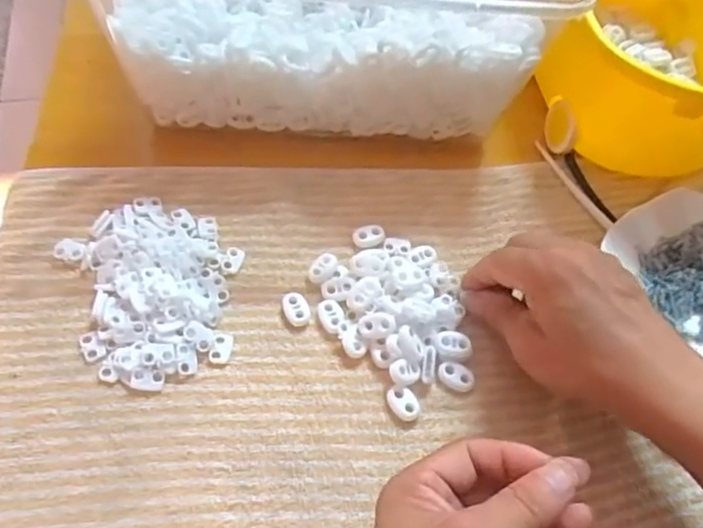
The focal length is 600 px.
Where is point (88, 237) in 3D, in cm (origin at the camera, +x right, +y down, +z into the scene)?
(-17.3, -1.7, 39.5)

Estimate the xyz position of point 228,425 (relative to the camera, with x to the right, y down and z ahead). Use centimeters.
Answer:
(-6.9, 9.1, 33.9)

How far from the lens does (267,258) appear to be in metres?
0.399

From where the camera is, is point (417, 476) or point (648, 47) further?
point (648, 47)

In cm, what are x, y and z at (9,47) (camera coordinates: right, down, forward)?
(-67.3, -42.5, 117.8)

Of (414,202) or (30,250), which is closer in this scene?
(30,250)

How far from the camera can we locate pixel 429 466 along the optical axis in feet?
0.954

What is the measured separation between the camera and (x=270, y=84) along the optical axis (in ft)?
1.310

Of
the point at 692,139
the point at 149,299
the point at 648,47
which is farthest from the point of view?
the point at 648,47

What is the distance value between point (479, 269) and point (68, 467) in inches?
10.02

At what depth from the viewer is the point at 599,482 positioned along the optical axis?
34.4cm

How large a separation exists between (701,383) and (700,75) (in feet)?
1.071

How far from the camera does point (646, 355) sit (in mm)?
300

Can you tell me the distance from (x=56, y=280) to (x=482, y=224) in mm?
285

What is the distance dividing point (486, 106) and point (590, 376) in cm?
20.1

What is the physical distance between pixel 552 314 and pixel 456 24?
21.7cm

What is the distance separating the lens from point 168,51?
0.372m

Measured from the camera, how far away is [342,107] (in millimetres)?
421

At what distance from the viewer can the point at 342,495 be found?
1.068 ft

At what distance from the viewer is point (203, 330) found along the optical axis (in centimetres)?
36.0

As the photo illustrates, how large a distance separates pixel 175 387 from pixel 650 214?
335 mm

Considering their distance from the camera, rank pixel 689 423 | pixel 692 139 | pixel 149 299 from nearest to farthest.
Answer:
pixel 689 423, pixel 149 299, pixel 692 139
